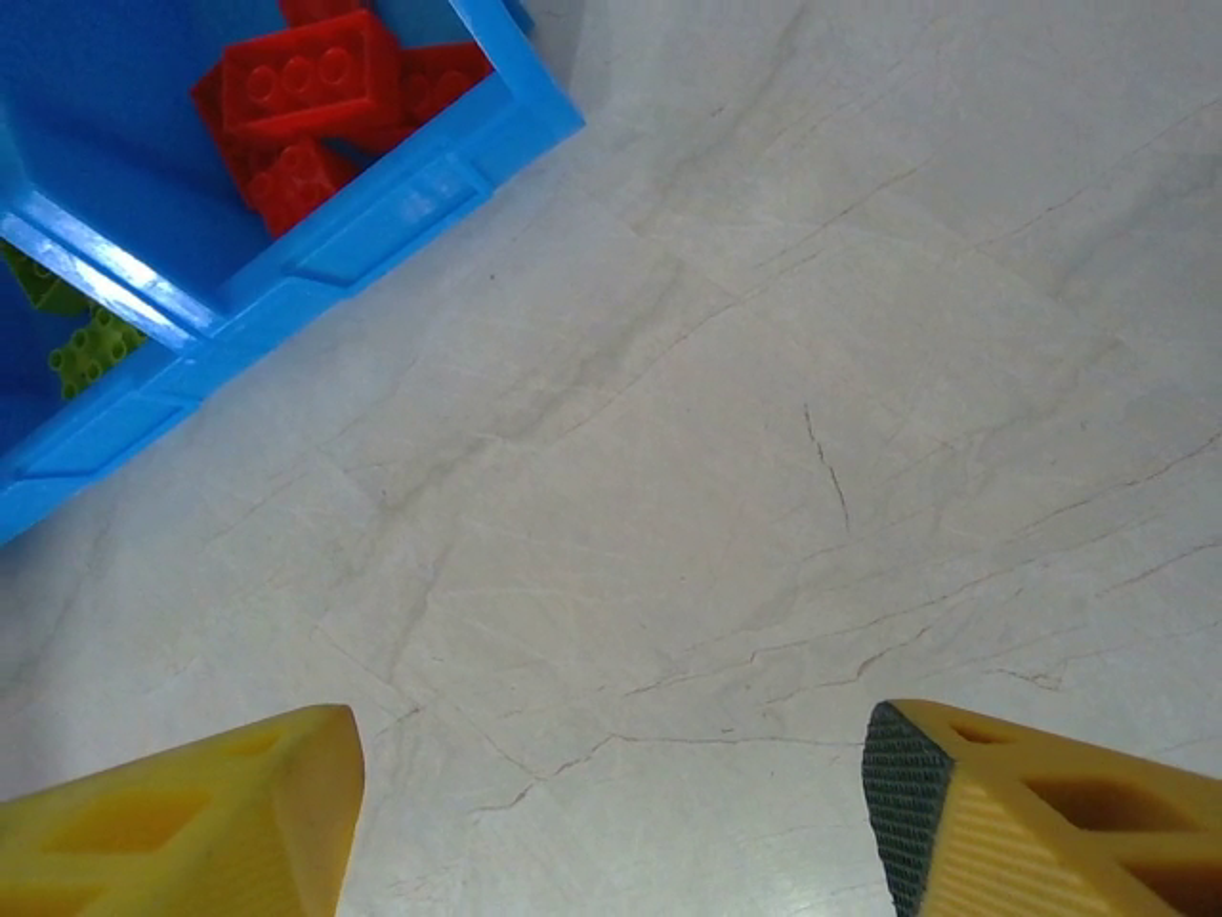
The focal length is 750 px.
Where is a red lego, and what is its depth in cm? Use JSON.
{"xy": [325, 77], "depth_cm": 26.0}
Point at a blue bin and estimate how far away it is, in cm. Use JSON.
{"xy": [117, 190], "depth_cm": 24.6}
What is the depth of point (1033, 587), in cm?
23.0
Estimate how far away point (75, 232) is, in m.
0.229
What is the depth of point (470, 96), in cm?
23.4
